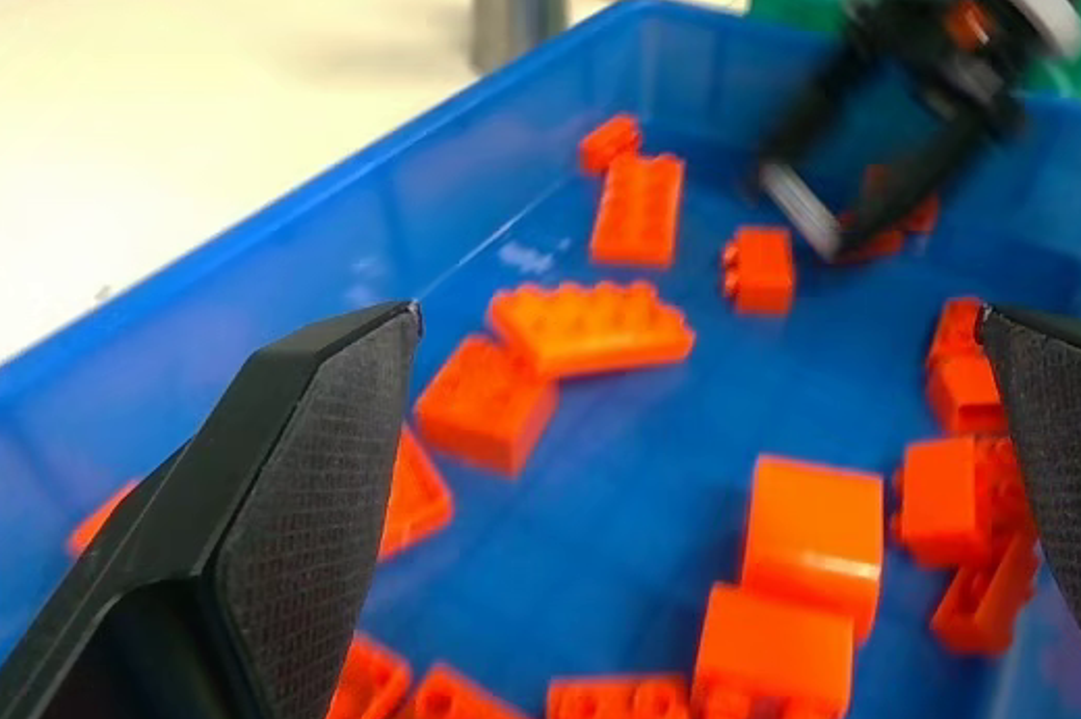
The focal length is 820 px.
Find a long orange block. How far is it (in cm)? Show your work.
Pixel: (572, 327)
Endpoints: (500, 333), (687, 324)
Apparent span = √((687 - 500)² + (333 - 324)²) = 187 px
Actual span ≈ 5.8 cm
Depth = focal length · actual span / apparent span = 820 · 5.8 / 187 = 25.4 cm
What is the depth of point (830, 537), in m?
0.185
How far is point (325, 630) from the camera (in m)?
0.071
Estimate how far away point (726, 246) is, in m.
0.300
